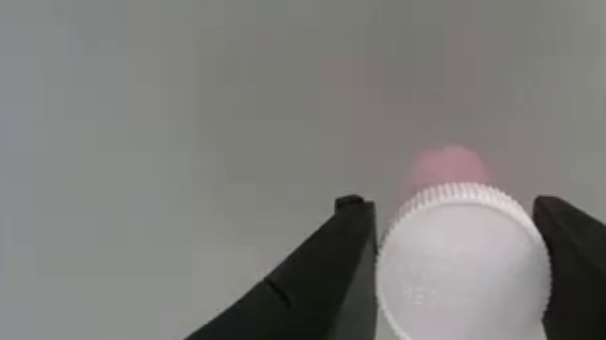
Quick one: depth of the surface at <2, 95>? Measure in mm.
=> 201 millimetres
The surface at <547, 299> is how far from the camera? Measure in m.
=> 0.087 metres
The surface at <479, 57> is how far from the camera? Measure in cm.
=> 17.0 centimetres
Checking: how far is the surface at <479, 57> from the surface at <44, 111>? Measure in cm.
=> 12.6 centimetres
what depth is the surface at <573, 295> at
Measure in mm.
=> 83 millimetres
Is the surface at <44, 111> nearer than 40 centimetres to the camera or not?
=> yes
